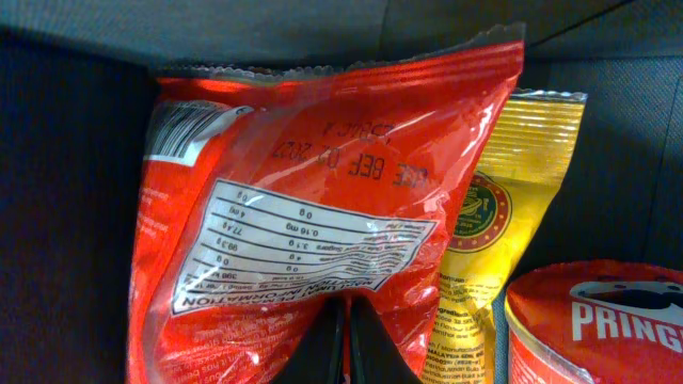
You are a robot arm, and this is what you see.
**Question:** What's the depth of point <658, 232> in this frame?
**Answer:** Roughly 4.9 inches.

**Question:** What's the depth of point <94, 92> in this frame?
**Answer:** Roughly 3.5 inches.

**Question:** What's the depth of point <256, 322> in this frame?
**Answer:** Roughly 3.4 inches.

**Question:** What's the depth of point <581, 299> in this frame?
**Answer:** Roughly 4.0 inches.

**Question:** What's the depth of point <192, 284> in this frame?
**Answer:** Roughly 3.1 inches.

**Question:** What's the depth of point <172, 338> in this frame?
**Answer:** Roughly 3.3 inches.

